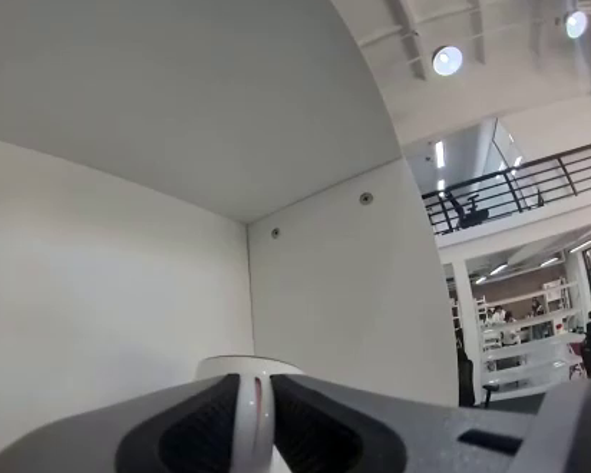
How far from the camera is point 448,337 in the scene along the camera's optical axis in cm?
16.9

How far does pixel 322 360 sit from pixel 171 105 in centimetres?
28.5

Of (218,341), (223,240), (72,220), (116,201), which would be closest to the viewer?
(72,220)

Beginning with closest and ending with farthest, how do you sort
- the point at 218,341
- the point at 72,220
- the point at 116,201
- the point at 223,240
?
1. the point at 72,220
2. the point at 116,201
3. the point at 218,341
4. the point at 223,240

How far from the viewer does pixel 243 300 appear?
0.283 metres

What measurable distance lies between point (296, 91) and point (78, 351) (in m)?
0.274

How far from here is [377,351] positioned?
19.5 cm

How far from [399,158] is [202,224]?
251 mm

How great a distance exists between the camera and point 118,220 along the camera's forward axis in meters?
0.173

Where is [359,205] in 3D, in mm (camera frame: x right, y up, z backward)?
(73, 36, -253)

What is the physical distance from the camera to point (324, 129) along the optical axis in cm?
20.0

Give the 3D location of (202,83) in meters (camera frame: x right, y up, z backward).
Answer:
(-0.062, 0.115, -0.137)

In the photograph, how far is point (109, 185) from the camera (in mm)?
174

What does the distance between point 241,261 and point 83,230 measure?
20.4cm

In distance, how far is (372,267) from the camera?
0.741 ft

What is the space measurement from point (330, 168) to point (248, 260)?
172 millimetres

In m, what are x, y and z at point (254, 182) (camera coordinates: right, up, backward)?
(-0.047, 0.065, -0.254)

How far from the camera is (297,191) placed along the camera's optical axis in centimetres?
28.0

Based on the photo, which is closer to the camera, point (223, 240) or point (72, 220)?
point (72, 220)

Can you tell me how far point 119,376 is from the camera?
12.3cm

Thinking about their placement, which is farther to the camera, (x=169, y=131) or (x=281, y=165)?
(x=281, y=165)

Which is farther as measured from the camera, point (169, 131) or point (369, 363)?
point (369, 363)
